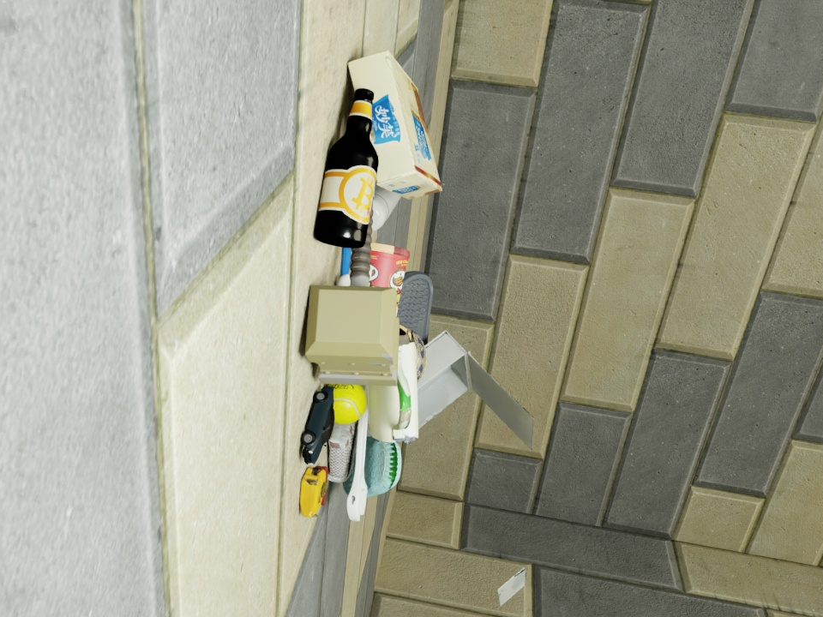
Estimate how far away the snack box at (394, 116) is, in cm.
102.6
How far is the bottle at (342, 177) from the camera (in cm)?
90.5
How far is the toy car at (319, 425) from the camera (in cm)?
105.3
